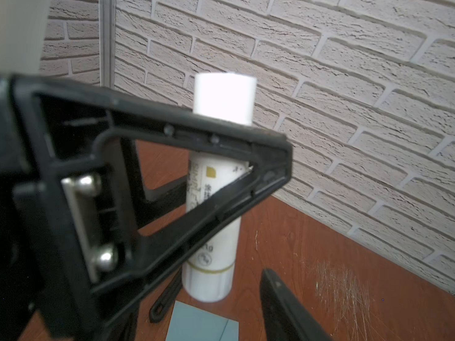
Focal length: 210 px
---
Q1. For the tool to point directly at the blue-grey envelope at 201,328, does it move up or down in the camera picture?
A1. down

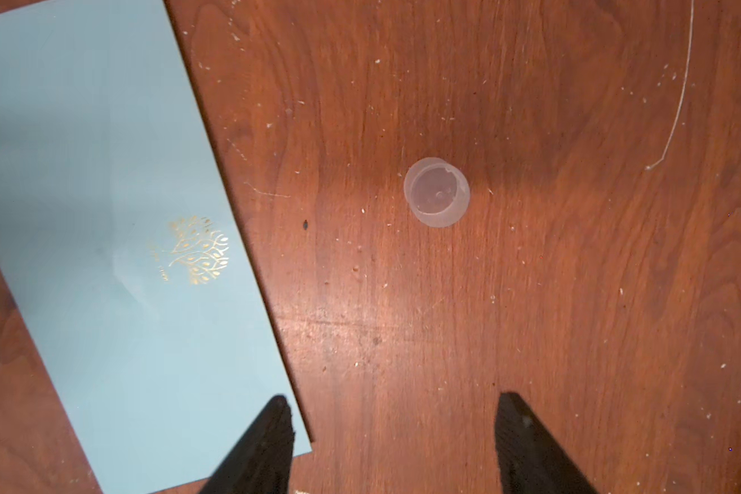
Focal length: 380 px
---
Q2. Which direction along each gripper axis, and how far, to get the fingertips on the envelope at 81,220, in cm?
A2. left: 14.0 cm, then up: 0.2 cm, then forward: 9.1 cm

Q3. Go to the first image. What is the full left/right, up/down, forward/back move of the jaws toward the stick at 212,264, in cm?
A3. right: 0.6 cm, then up: 1.3 cm, then back: 0.2 cm

